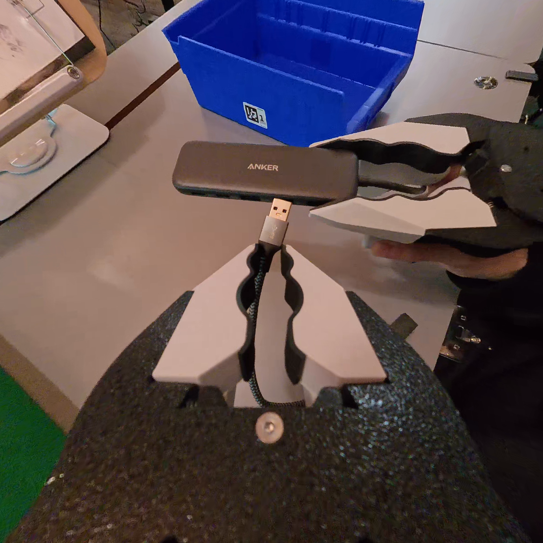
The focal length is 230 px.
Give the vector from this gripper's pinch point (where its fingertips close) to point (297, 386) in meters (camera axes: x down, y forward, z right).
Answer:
(0.131, 0.079, 0.027)

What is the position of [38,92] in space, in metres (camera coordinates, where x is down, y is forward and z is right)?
(-0.210, 0.266, -0.272)

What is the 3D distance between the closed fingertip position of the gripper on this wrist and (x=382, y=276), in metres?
0.177

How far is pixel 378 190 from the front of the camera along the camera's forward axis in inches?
7.69

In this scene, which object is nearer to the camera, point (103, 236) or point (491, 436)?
point (491, 436)

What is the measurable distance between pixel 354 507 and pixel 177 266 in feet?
0.952

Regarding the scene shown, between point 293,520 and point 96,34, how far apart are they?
504 millimetres

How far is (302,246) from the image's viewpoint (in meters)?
0.291

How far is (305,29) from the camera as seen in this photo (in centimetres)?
38.3

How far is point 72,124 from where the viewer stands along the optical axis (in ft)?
1.323

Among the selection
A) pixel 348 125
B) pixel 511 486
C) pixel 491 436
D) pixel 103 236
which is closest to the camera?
pixel 511 486

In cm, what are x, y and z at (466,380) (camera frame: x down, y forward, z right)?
(12.2, 25.4, 21.7)

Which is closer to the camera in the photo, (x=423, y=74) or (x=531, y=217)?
(x=531, y=217)

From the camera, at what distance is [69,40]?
11.10 inches

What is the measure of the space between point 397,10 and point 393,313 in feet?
1.337

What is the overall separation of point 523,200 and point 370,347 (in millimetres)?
140

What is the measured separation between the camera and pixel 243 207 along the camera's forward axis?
0.320 meters

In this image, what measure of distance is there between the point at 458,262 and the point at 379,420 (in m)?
0.163

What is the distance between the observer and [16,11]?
0.823 ft

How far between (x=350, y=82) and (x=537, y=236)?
1.356ft

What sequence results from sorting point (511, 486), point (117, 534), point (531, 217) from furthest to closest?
point (511, 486)
point (531, 217)
point (117, 534)

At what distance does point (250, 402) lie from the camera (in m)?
0.229

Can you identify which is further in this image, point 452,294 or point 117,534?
point 452,294

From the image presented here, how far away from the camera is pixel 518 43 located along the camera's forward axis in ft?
1.372

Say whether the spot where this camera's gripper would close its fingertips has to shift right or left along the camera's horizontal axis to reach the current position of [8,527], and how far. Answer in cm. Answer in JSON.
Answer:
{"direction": "left", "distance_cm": 15.3}

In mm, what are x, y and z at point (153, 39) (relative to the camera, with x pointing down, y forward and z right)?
(-508, 498, -257)

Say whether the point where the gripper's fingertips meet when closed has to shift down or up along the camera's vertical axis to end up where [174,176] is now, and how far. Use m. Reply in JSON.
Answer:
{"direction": "up", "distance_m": 0.048}
